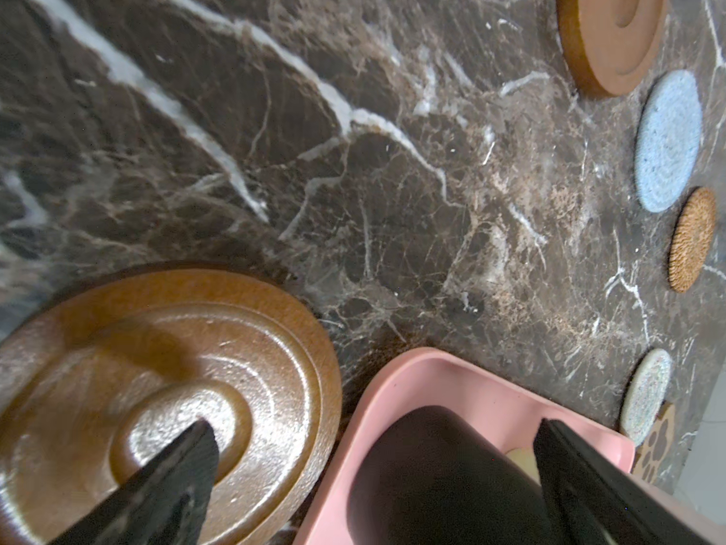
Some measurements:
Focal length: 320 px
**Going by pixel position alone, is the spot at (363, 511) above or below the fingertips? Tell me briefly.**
The spot at (363, 511) appears below the fingertips in the image.

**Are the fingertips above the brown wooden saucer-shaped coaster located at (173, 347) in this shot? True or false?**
False.

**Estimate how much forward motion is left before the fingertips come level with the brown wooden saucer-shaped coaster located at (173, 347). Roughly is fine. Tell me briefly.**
About 14 mm.

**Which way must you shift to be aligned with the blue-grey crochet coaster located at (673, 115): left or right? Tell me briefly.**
Right, no doubt.

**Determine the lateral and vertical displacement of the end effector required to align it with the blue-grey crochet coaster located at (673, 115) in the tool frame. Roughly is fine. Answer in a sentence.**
In the gripper frame, pointing the fingers straight at the blue-grey crochet coaster located at (673, 115) calls for a shift of 236 mm to the right and 66 mm up.

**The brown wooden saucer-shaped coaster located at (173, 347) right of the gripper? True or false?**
false

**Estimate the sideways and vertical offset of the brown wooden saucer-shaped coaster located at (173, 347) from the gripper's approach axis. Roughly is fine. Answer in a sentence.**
The gripper should go 62 mm to the left and 20 mm up.

